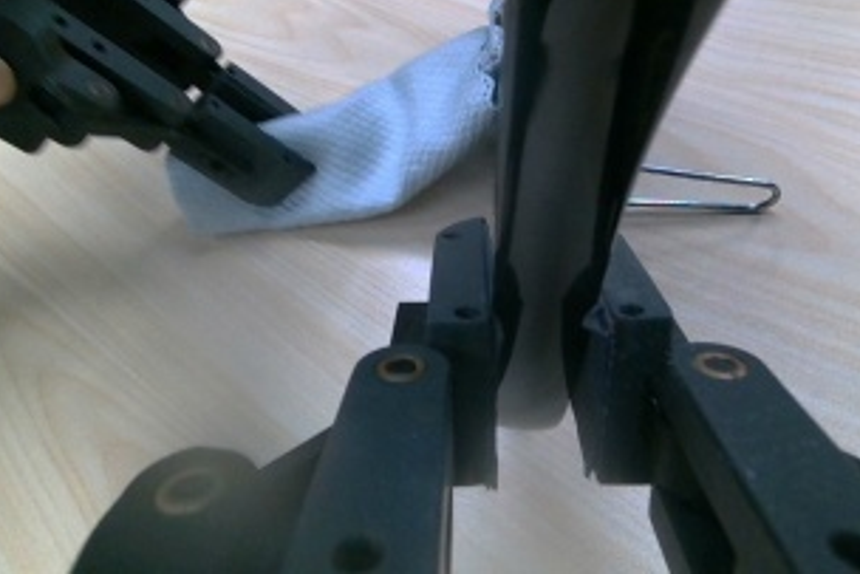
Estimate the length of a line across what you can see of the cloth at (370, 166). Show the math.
True size ≈ 4.0 cm
Edges: (338, 101), (392, 210)
Apparent size = √((392 - 338)² + (210 - 101)²) = 122 px
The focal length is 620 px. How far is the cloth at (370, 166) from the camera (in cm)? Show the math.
Distance = focal length · true size / apparent size = 620 · 4.0 / 122 = 20.3 cm
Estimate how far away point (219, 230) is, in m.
0.220
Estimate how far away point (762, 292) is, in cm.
17.2
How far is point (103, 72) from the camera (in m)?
0.165
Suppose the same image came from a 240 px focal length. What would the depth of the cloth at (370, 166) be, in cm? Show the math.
Distance = focal length · true size / apparent size = 240 · 4.0 / 122 = 7.9 cm
